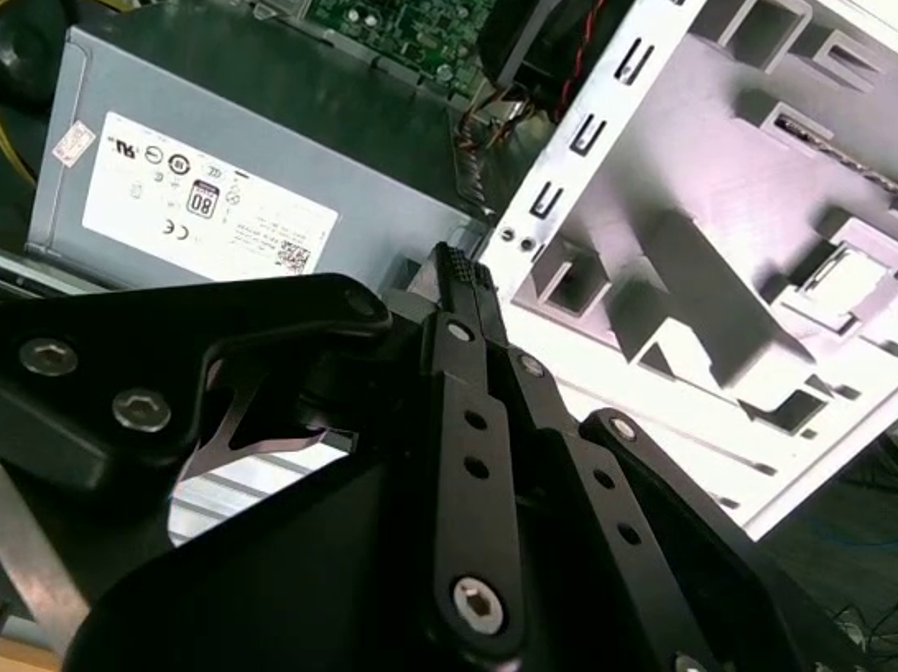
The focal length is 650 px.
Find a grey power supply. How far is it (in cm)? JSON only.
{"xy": [224, 148], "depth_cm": 20.4}
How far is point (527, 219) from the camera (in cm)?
19.8
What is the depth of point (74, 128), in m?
0.202
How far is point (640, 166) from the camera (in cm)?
35.7
